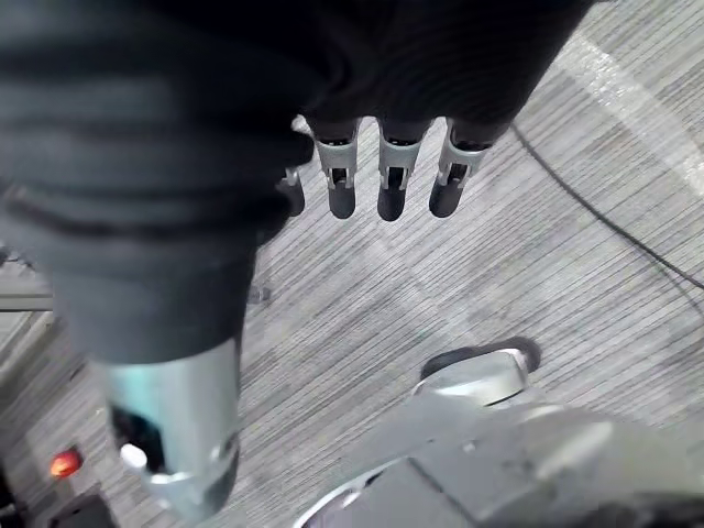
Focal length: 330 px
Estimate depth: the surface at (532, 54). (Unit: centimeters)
roughly 6.7cm
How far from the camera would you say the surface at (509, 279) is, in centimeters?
roughly 53.4cm
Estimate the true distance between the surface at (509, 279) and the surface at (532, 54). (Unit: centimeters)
roughly 52.3cm
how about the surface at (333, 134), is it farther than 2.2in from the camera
yes
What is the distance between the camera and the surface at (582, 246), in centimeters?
roughly 50.4cm
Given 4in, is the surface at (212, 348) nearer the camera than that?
yes
